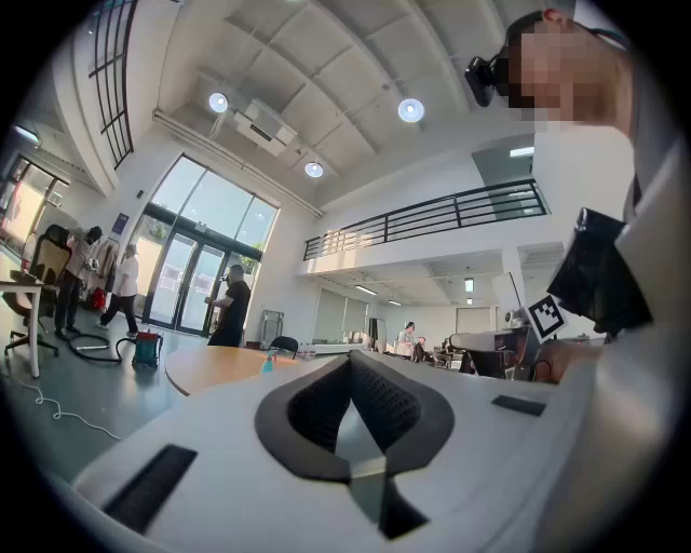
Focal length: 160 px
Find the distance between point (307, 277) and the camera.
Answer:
495.2 centimeters.
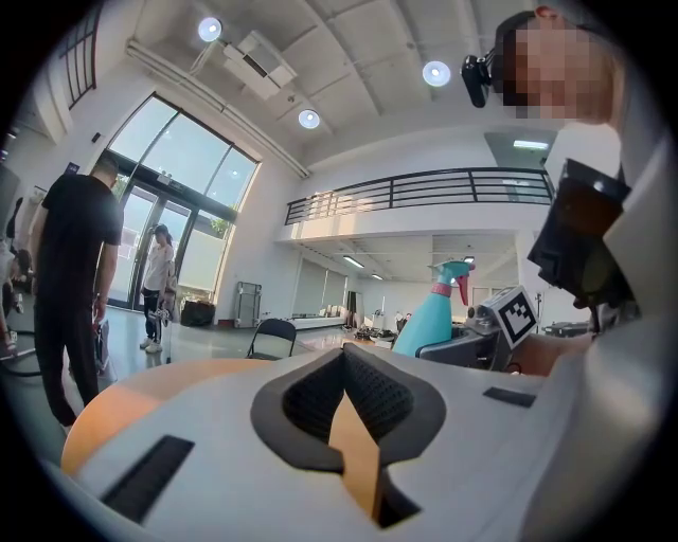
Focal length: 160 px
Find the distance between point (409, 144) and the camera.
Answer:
261.6 centimeters.
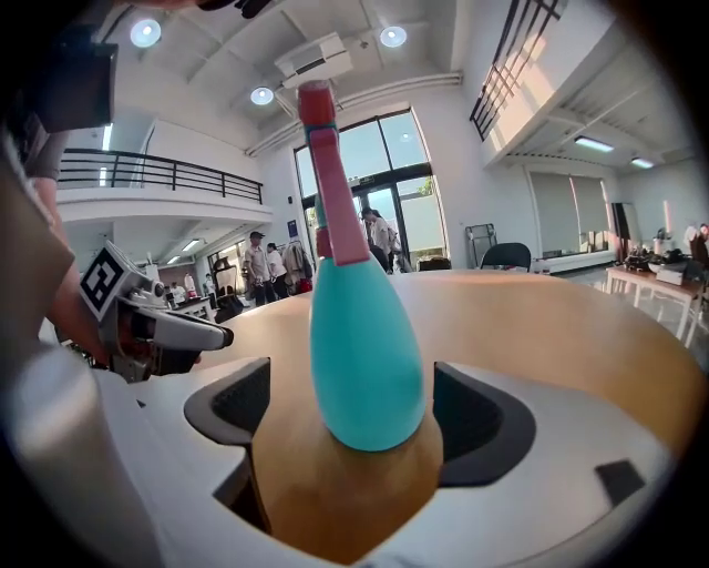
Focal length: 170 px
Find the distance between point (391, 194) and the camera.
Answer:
331.0 centimeters.
